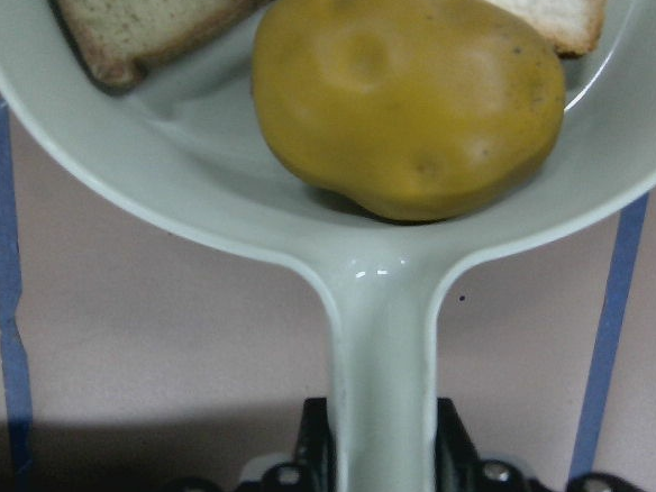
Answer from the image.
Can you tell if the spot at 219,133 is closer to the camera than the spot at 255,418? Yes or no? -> Yes
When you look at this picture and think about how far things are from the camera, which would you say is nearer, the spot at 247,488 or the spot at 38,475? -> The spot at 247,488
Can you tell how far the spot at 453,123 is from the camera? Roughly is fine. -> 132 millimetres
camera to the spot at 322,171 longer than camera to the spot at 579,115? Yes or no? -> No
